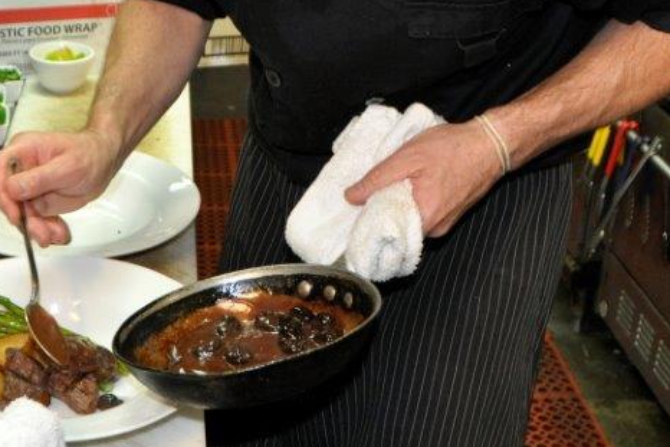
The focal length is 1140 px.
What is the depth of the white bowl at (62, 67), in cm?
244.7
